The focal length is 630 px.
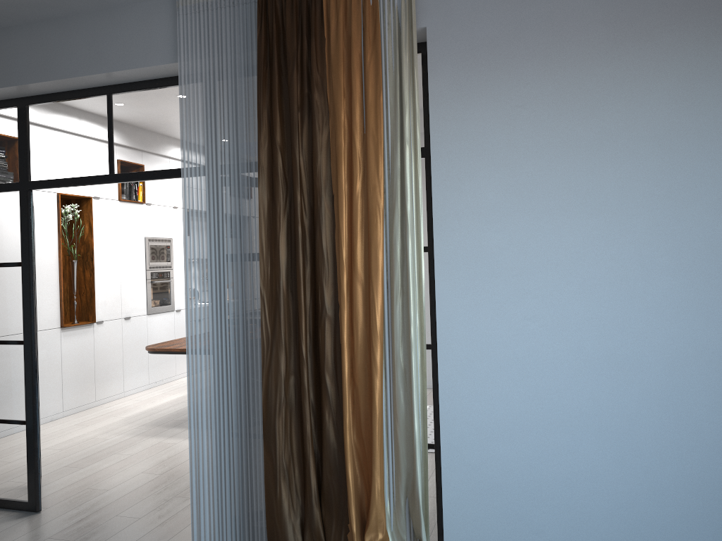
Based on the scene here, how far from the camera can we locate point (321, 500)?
10.1 feet

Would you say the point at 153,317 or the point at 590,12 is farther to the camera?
the point at 153,317

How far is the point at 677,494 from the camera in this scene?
108 inches

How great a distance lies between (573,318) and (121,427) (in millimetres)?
4858

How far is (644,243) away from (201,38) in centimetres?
248

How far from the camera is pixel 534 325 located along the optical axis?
292 centimetres

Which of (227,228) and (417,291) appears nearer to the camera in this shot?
(417,291)

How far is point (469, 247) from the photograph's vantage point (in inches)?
118

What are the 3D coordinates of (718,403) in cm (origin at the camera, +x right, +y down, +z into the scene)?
(154, 64, 269)

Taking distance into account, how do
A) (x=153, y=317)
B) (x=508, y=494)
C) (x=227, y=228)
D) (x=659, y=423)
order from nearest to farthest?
(x=659, y=423) → (x=508, y=494) → (x=227, y=228) → (x=153, y=317)

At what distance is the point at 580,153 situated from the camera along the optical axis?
286cm

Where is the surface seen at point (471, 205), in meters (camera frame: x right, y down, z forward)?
(0.53, -0.23, 3.00)

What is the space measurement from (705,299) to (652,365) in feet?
1.20

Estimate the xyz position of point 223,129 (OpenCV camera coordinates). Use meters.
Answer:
(-0.74, -0.67, 3.36)

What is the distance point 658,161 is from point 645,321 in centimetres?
71

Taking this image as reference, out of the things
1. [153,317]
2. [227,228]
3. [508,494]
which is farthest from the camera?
[153,317]

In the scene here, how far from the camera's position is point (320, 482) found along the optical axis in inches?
124

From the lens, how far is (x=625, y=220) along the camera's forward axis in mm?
2798

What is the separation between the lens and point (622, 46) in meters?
2.80

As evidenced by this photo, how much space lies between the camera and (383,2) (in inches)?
122

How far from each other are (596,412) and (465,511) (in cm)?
79

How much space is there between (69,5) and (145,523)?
3.10 meters
